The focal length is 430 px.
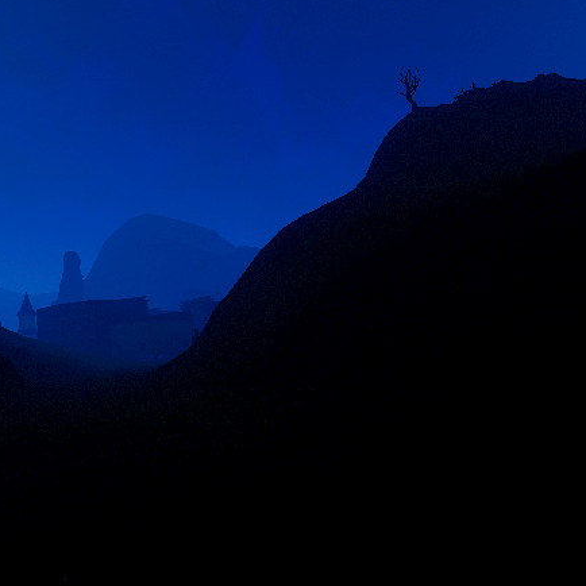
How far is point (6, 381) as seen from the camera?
27.6 m

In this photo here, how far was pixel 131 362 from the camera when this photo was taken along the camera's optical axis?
66231 mm

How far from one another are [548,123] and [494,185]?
1852 centimetres

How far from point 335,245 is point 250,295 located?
762 cm

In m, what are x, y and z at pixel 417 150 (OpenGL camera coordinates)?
(10.06, 11.40, -33.95)

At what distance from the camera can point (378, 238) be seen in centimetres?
1920

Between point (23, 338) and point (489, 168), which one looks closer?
point (489, 168)

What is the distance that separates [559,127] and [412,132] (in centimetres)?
1111

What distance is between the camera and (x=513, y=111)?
3176cm

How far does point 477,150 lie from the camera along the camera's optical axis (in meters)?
29.7

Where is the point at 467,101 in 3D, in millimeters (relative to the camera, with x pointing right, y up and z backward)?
(14351, 15637, -34355)

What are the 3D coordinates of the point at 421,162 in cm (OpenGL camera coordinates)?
(991, 996, -3235)

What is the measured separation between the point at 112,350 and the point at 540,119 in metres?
76.2

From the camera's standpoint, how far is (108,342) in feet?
276

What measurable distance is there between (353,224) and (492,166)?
375 inches

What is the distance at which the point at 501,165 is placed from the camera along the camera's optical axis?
81.8ft

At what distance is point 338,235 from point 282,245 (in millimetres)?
7057

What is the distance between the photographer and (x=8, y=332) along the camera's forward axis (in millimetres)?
57887

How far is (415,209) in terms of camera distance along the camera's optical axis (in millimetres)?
19849
